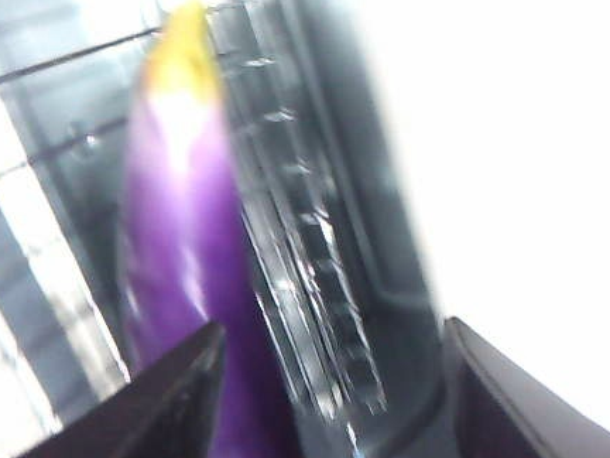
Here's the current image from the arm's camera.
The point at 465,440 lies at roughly 107 mm from the camera.
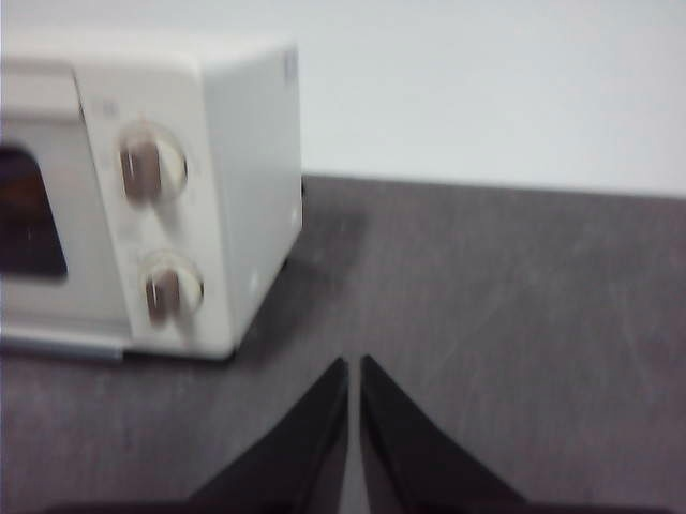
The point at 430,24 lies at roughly 629 mm from the camera.
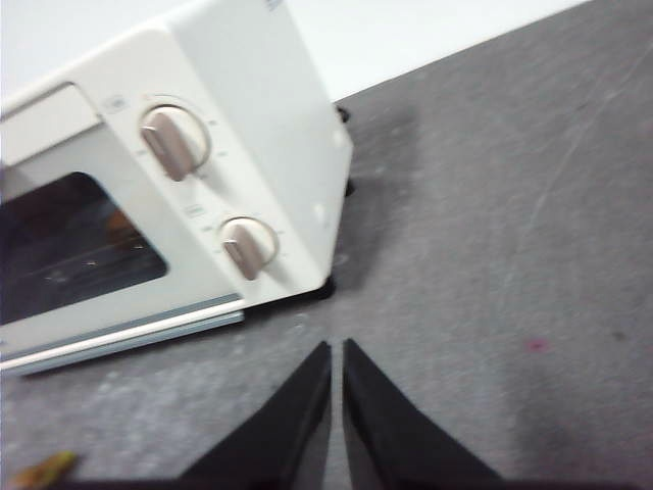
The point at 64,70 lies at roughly 233 mm from the camera.
